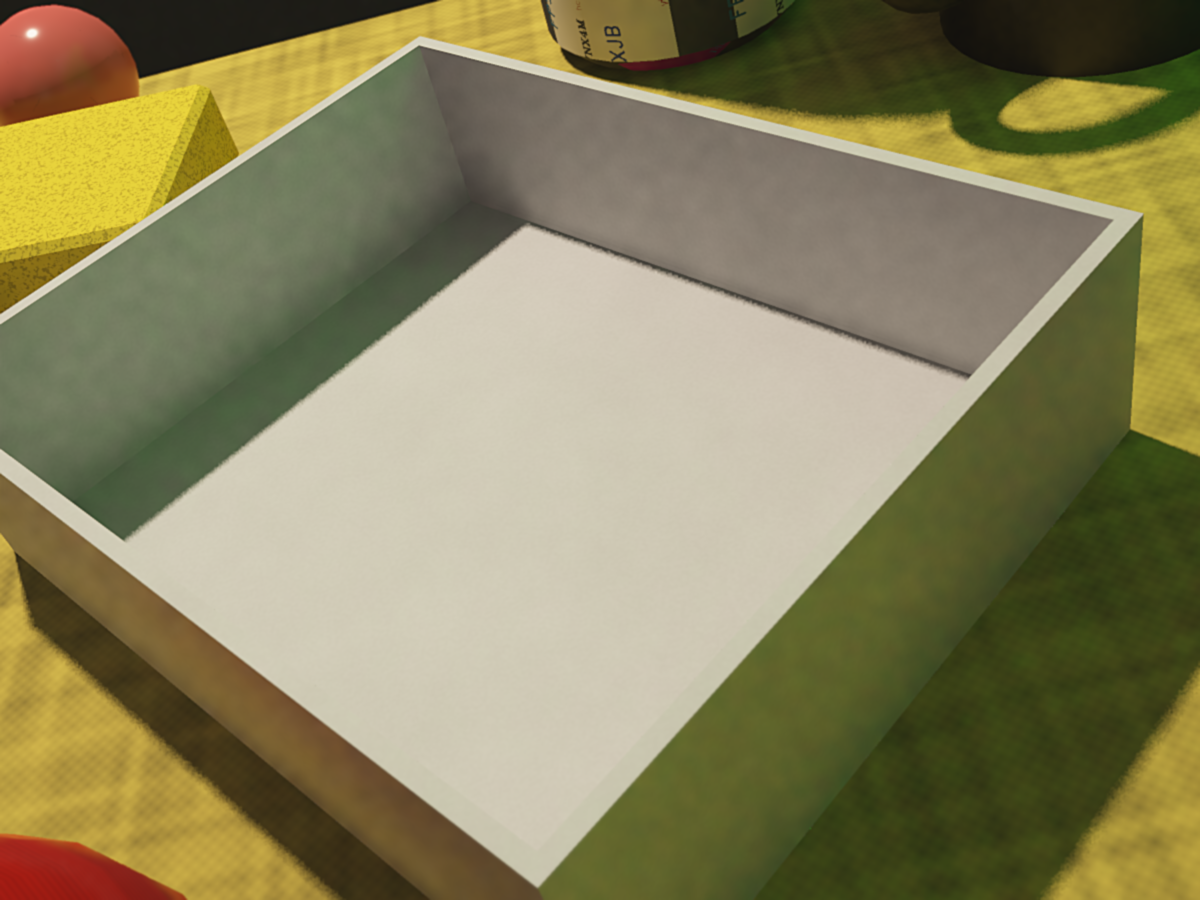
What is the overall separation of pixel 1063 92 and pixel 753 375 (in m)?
0.12

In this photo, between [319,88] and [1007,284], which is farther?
[319,88]

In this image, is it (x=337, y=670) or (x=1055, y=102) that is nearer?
(x=337, y=670)

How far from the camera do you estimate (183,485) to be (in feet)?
0.90

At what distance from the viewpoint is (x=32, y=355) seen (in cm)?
26.0

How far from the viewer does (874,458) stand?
0.24m

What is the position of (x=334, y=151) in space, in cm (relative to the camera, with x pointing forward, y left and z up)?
(29.5, 5.8, 6.5)

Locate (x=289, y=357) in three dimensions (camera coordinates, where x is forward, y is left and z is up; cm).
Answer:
(29.8, 6.9, 2.0)

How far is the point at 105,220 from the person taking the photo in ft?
1.01

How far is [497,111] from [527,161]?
1.3 cm

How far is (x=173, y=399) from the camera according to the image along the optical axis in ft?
0.94

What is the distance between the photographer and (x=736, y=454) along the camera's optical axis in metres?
0.24

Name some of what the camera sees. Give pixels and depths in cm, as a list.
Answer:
- ball [61,64]: 37.1 cm

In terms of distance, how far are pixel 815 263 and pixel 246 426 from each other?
0.12m

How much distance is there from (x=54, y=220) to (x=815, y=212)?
179 mm

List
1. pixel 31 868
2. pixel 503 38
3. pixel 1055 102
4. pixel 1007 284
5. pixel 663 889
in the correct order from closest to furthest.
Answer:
1. pixel 31 868
2. pixel 663 889
3. pixel 1007 284
4. pixel 1055 102
5. pixel 503 38

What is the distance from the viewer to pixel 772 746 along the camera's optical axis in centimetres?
17.3

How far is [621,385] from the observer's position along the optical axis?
0.874 feet
